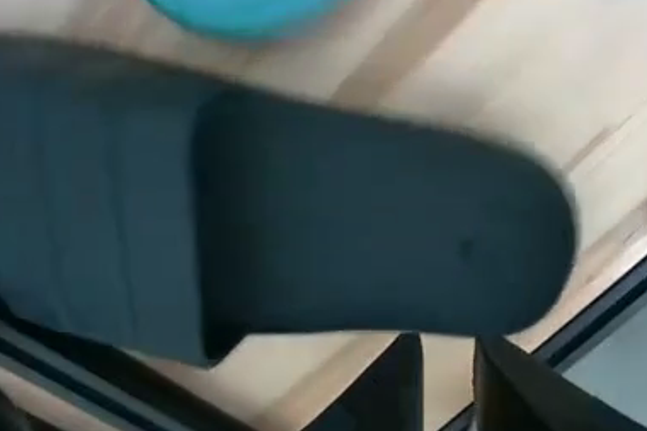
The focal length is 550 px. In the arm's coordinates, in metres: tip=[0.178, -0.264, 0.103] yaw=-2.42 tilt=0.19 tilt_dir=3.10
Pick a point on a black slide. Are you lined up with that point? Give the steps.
Black slide: pixel (172, 206)
Where the gripper would land: (400, 207)
Gap right in the image ≈ -0.063 m
Gap up in the image ≈ 0.014 m
Image right, in the arm's axes = (cos(yaw), sin(yaw)) = (cos(-2.42), sin(-2.42)) = (-0.751, -0.661)
Image up, in the arm's axes = (-sin(yaw), cos(yaw)) = (0.661, -0.751)
Move = gap right · image right + gap up · image up = -0.063 · (-0.751, -0.661) + 0.014 · (0.661, -0.751) = (0.057, 0.031) m
New position = tip + move = (0.178, -0.264) + (0.057, 0.031) = (0.235, -0.233) m
Distance to move = √(0.057² + 0.031²) = 0.065 m
Lined up (within 0.02 m)? 0.065 ≥ 0.02, so no
